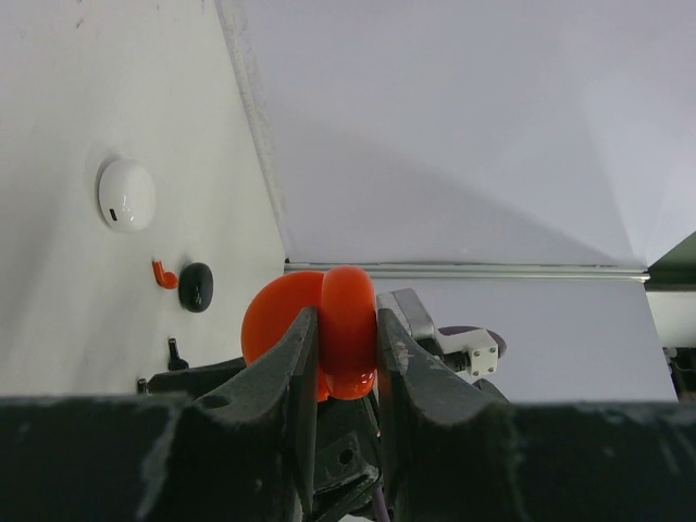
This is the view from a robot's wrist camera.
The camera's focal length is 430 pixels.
sensor-to-surface at (212,162) distance: 49 cm.
sensor-to-surface at (491,305) distance: 105 cm.
sensor-to-surface at (79,175) distance: 25 cm.
sensor-to-surface at (40,256) distance: 22 cm.
sensor-to-surface at (276,407) distance: 7 cm.
